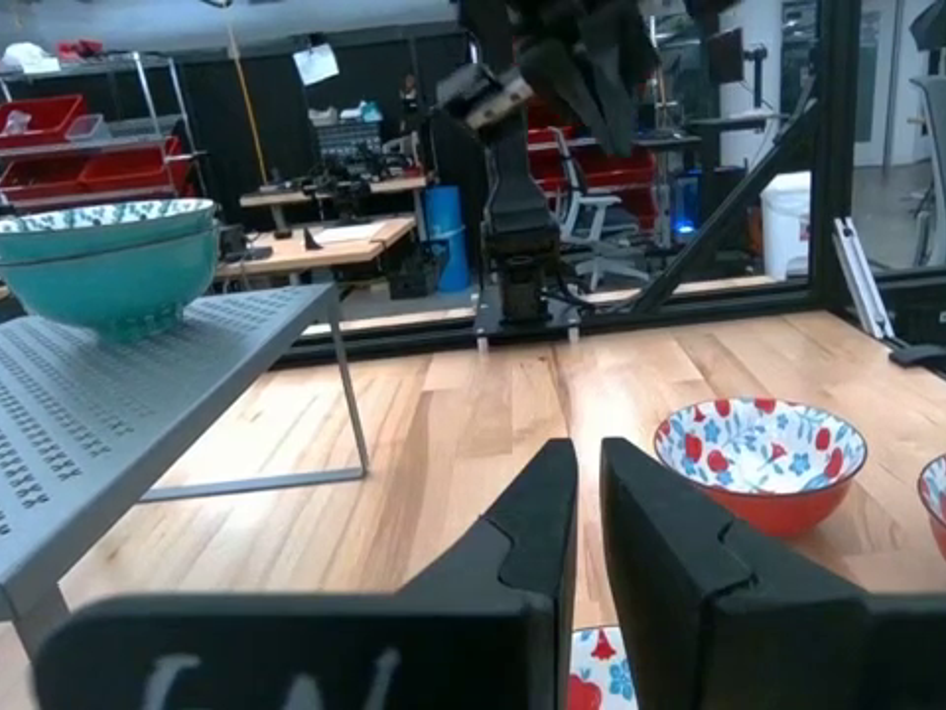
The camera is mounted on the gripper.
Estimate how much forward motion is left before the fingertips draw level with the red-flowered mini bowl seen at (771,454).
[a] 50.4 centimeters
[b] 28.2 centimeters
b
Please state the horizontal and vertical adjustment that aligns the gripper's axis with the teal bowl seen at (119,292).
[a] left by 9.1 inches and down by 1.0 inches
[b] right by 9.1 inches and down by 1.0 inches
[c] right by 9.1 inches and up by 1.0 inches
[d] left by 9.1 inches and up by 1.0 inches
a
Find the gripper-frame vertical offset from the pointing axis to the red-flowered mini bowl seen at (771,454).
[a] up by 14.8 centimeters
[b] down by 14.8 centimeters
b
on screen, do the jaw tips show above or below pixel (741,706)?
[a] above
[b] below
a
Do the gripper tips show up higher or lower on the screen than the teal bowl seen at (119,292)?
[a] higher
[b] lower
b
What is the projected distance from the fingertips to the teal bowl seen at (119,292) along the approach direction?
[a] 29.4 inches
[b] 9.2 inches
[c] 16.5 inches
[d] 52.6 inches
b
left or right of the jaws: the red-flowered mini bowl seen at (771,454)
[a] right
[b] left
a
